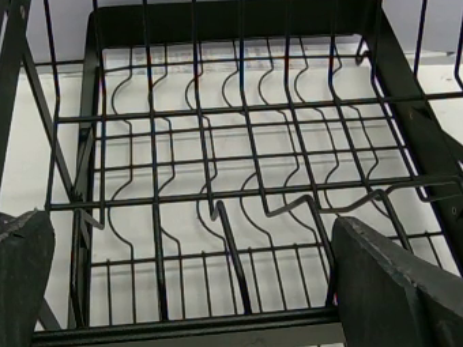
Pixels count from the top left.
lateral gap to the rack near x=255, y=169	4.5 cm to the right.
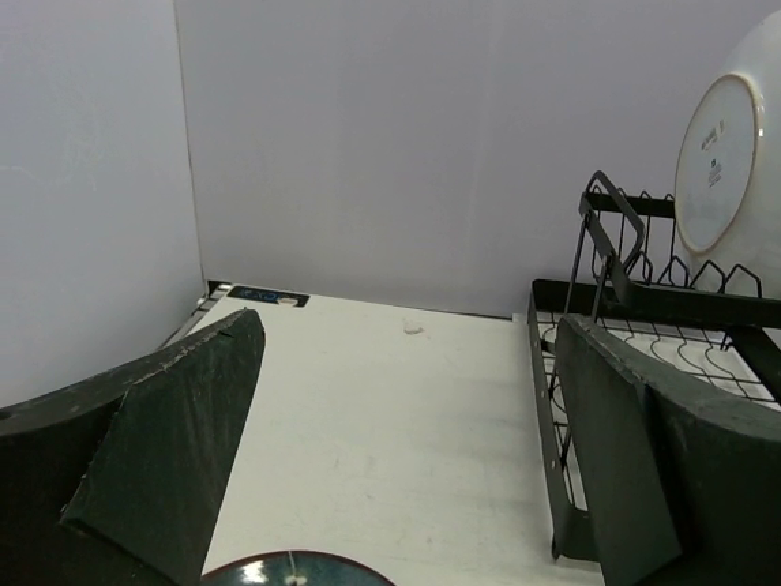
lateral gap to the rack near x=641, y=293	13.6 cm to the right.
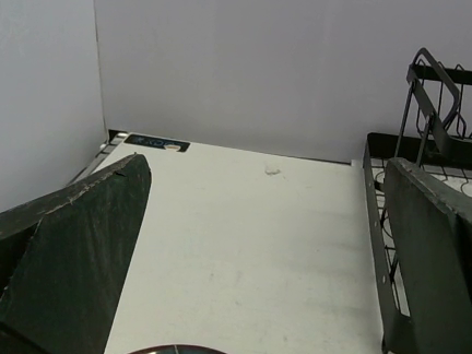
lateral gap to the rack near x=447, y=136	13.6 cm to the right.
